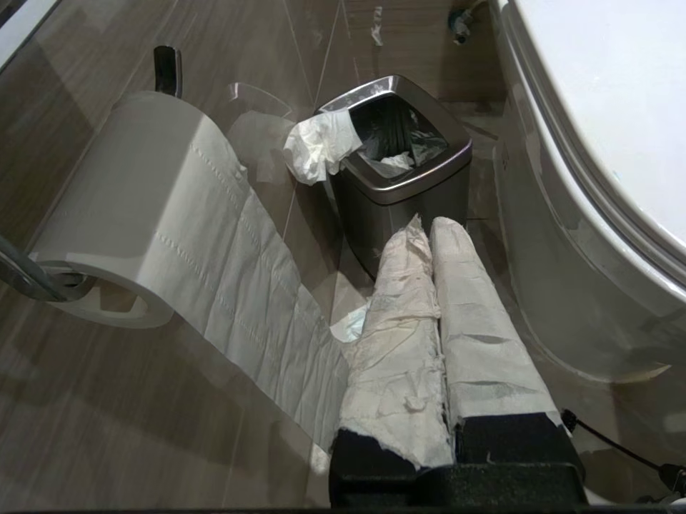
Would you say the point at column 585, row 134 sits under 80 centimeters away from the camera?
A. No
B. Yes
B
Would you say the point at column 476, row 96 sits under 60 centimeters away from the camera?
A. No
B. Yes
A
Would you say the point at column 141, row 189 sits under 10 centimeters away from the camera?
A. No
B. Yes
A
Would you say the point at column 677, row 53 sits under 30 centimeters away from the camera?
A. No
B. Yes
A
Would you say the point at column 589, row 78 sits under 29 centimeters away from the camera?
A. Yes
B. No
B
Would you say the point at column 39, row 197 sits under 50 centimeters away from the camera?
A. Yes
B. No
A
